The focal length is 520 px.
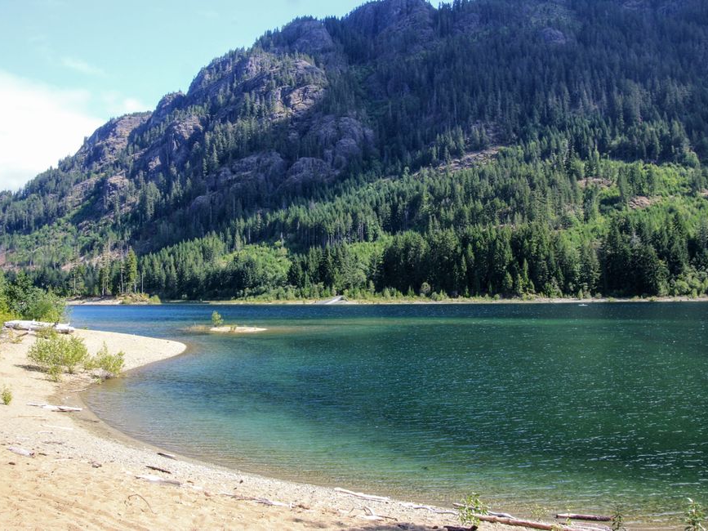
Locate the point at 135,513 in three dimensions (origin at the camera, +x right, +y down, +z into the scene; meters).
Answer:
(-5.14, 5.83, 12.01)

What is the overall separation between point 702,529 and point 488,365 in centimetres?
3426

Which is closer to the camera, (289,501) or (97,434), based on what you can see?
(289,501)

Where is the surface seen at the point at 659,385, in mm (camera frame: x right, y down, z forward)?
(20847, 8201, 35783)

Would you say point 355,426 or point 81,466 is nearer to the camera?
point 81,466

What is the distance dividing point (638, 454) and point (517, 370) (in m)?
21.1

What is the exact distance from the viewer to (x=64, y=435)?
22.0 m

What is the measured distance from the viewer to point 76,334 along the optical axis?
58.5 m

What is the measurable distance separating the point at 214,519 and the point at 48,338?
41.5 m

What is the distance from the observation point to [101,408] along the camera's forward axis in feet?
99.7

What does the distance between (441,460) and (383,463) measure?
2473 mm

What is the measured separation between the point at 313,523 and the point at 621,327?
7321cm

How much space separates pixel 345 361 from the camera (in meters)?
49.6

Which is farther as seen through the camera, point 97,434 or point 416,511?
point 97,434

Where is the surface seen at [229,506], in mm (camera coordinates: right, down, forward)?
(-3335, 6450, 13700)

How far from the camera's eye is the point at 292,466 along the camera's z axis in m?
20.5

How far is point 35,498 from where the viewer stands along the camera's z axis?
11891mm

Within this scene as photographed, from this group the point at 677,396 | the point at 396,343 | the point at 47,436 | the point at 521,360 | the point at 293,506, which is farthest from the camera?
the point at 396,343

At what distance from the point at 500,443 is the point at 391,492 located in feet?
26.0

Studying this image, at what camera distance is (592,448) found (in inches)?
901

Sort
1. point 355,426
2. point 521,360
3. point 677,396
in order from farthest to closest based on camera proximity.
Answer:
point 521,360, point 677,396, point 355,426

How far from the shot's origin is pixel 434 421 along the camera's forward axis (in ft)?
91.5

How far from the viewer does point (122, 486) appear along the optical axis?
14173 millimetres
